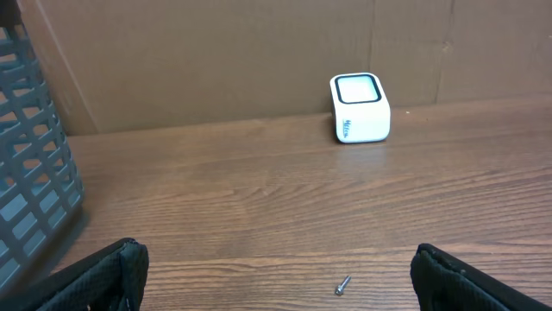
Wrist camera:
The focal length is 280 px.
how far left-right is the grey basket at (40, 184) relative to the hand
251 mm left
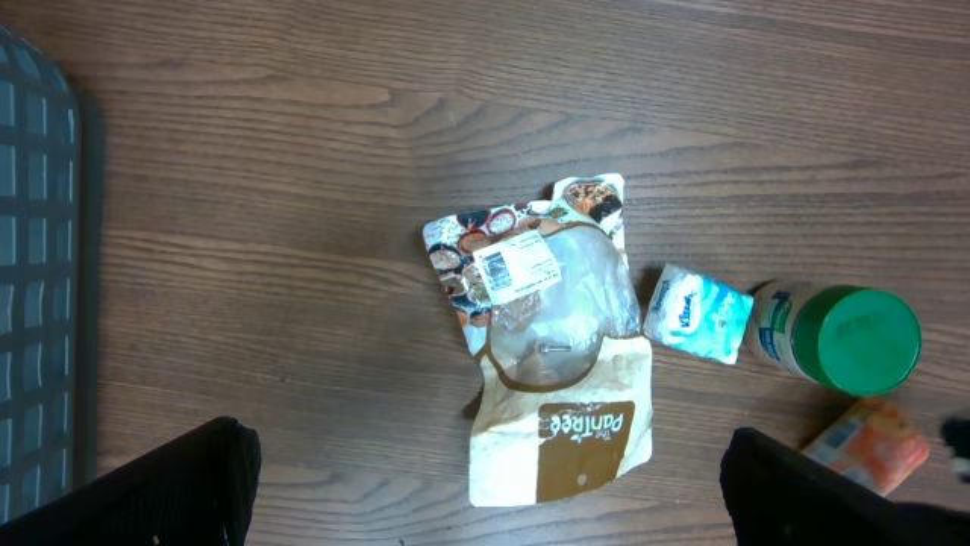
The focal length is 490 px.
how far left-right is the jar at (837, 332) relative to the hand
211 mm right
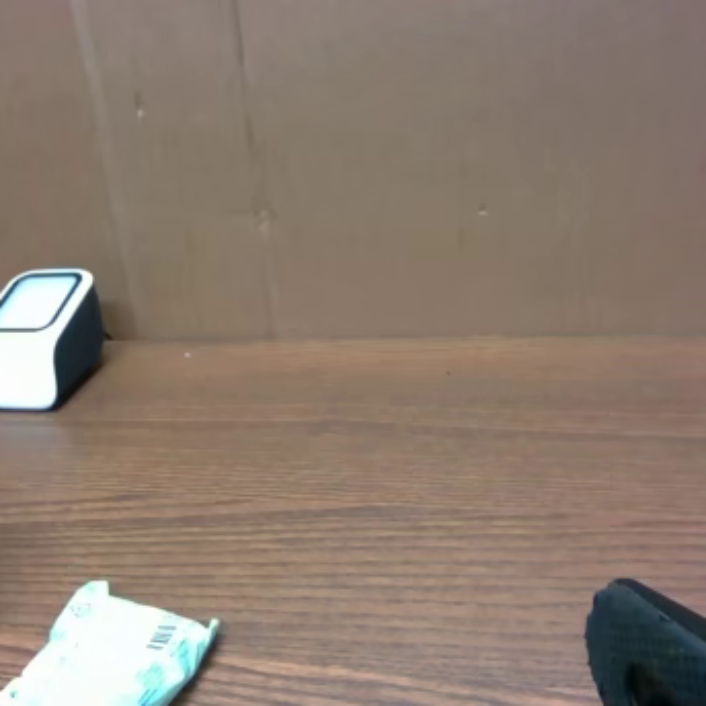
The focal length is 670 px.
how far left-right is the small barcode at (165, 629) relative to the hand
52 mm left
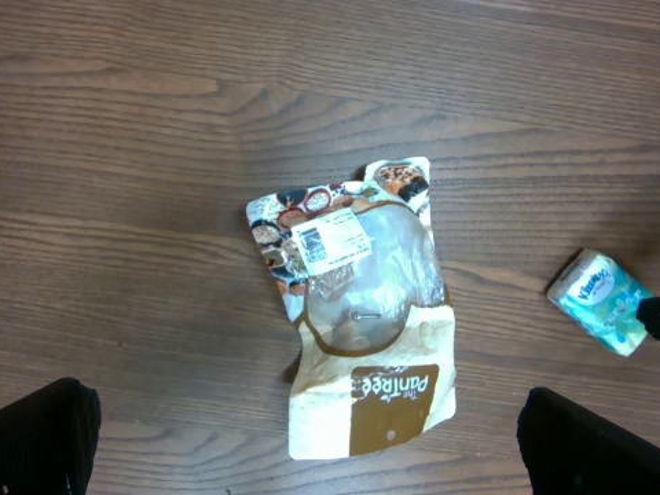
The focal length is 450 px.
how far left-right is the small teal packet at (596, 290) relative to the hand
226 mm right
